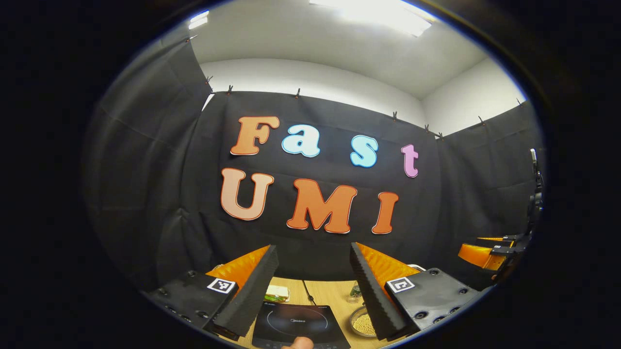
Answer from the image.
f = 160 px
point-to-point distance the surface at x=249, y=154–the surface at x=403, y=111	2.532 m
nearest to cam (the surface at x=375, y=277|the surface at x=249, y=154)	the surface at x=375, y=277
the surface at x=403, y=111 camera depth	2.063 m
